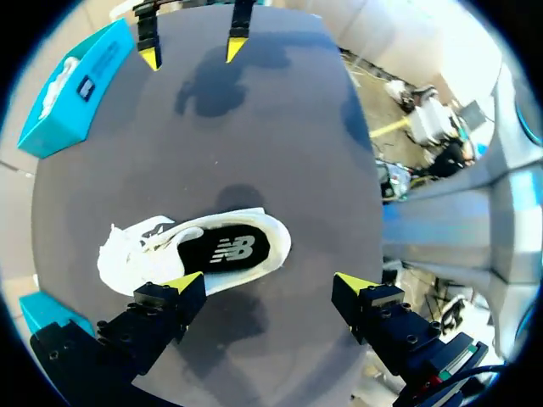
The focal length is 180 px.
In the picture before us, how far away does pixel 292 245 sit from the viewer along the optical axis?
27.3 centimetres

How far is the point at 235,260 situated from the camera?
0.702 feet

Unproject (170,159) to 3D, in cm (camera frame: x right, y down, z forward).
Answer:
(-16.1, -7.7, 25.2)

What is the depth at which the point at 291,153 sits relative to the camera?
290 mm

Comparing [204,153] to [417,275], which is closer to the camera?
[204,153]

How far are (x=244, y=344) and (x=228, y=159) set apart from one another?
312 mm

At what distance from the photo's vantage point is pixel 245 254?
21.8 cm

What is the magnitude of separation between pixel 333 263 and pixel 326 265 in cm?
1.5

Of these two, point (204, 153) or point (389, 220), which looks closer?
point (204, 153)

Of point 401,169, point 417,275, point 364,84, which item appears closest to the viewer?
point 401,169

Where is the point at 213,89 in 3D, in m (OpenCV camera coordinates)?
(-0.109, -0.227, 0.278)

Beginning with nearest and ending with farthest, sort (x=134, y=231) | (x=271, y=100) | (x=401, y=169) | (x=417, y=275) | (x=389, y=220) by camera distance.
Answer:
(x=134, y=231)
(x=271, y=100)
(x=389, y=220)
(x=401, y=169)
(x=417, y=275)

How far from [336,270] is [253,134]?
0.272m

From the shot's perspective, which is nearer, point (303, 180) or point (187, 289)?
point (187, 289)

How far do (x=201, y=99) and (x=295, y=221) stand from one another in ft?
0.913

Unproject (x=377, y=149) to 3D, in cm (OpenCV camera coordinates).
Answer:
(91.0, -49.3, 127.8)

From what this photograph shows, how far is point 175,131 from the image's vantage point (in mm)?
257

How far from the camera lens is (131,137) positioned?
0.240 m

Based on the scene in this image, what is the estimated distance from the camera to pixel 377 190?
1.040ft

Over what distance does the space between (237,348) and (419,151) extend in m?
2.313

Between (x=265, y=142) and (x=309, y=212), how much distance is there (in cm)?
13.5

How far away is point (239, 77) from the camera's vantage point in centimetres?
29.1

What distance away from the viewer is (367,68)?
1.439 m
